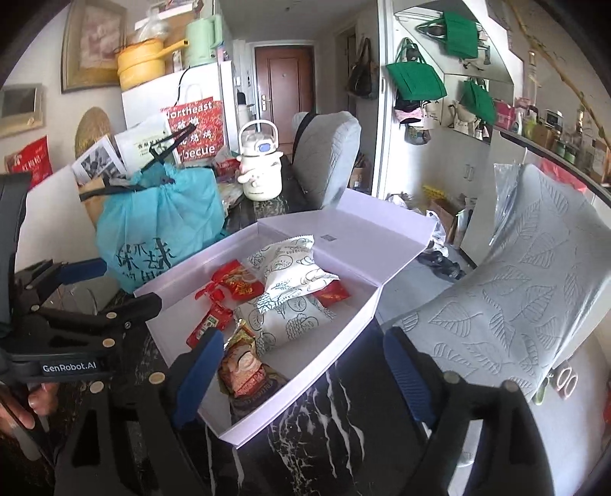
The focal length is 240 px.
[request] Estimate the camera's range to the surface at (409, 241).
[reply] Its depth is about 408 millimeters.
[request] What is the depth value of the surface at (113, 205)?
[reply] 247 millimeters from the camera.
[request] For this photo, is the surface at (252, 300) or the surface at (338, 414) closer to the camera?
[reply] The surface at (338, 414) is closest.
